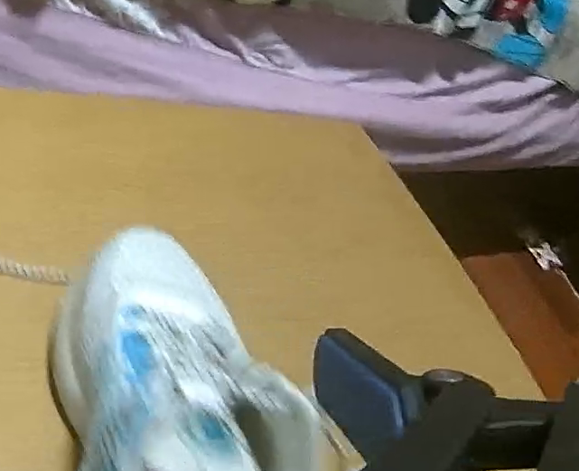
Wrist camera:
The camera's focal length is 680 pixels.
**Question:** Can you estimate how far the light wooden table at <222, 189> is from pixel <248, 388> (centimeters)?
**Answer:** I get 27.6 centimeters.

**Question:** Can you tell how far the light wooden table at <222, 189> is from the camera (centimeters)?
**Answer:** Estimated at 55.6 centimeters.

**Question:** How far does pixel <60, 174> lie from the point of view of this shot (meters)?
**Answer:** 0.484 meters, roughly.

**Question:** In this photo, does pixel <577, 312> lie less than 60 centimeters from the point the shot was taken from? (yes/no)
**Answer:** No

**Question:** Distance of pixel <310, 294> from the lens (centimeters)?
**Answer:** Roughly 51.3 centimeters from the viewpoint.

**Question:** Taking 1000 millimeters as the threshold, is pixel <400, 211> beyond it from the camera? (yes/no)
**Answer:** No

